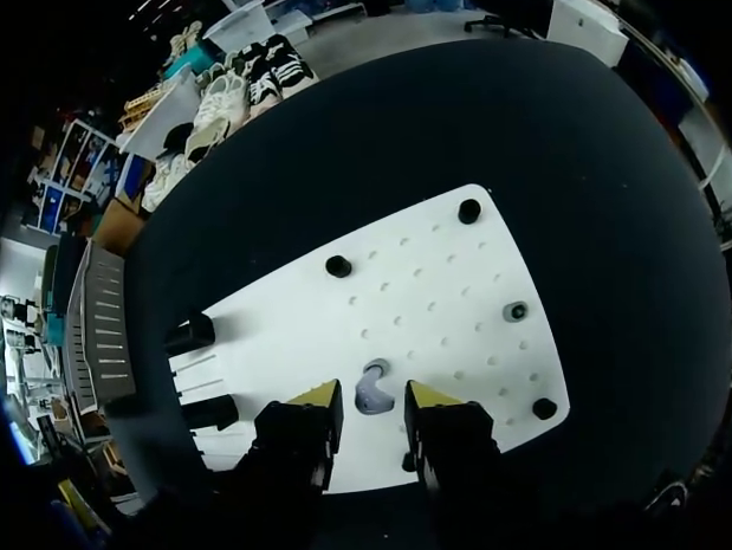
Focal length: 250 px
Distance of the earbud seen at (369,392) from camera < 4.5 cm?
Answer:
no
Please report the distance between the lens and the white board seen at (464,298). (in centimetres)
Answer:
around 13 cm
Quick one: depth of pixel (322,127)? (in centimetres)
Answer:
around 19 cm
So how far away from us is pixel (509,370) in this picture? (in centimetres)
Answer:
around 11 cm
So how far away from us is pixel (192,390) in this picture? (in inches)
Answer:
around 6 in
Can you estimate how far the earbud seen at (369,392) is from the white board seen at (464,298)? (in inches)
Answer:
around 3 in
